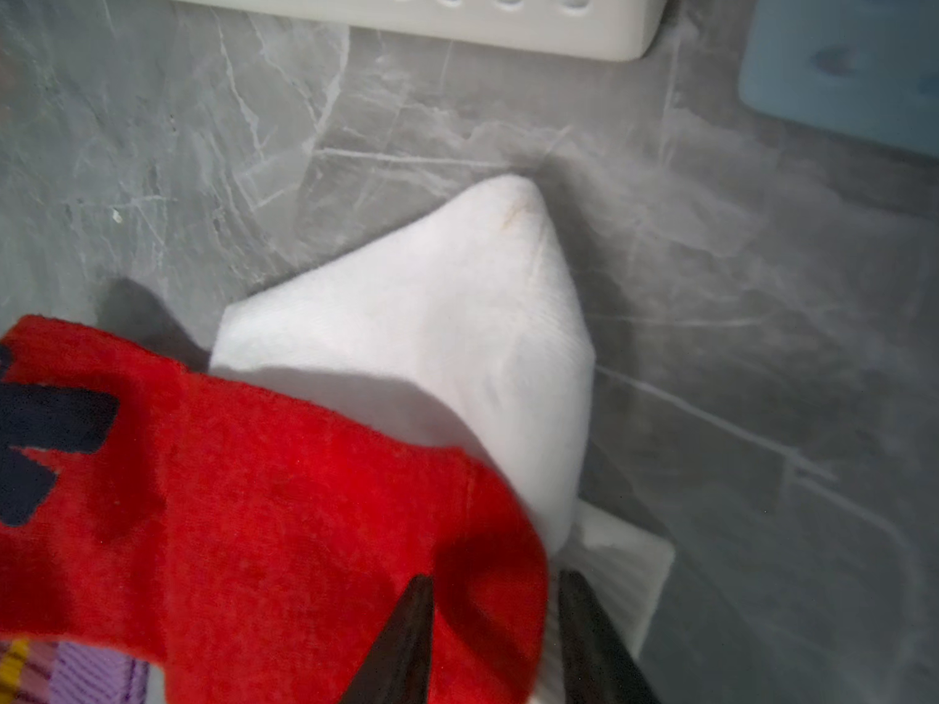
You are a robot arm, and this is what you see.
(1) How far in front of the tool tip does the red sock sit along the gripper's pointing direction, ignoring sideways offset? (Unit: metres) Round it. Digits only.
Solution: 0.02
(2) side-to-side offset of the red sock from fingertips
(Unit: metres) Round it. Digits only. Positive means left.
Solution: 0.09
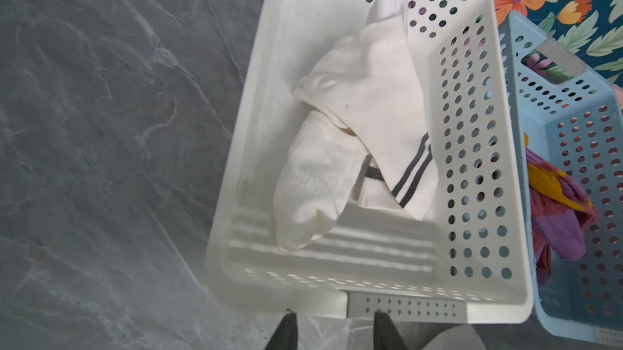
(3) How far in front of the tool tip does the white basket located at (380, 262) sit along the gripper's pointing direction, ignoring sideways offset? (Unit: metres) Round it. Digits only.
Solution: 0.11
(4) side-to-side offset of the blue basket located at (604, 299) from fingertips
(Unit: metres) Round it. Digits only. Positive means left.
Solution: -0.30
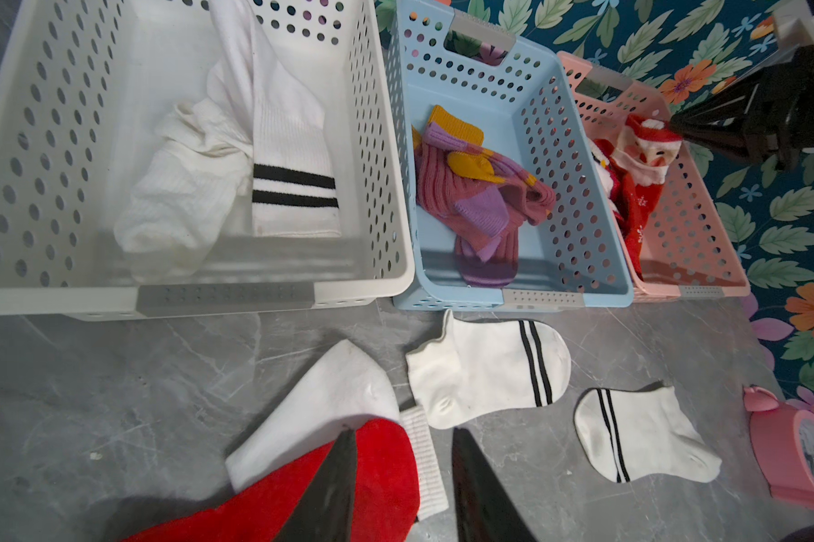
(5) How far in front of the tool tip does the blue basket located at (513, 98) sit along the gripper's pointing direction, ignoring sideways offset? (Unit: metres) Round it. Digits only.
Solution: 0.40
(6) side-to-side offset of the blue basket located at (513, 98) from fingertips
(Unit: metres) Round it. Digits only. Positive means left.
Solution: -0.14
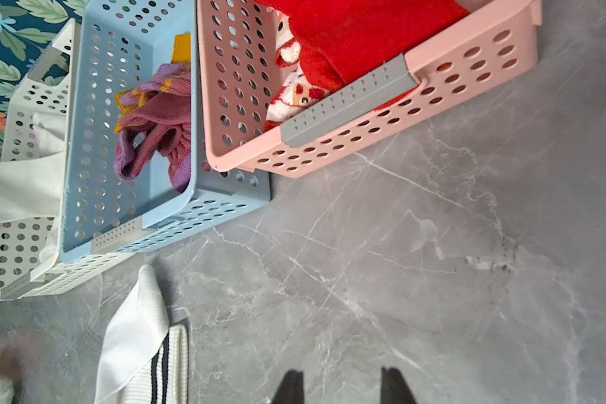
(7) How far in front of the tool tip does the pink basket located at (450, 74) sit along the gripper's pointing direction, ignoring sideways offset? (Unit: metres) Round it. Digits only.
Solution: 0.14
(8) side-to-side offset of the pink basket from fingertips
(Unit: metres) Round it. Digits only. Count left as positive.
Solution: -0.06
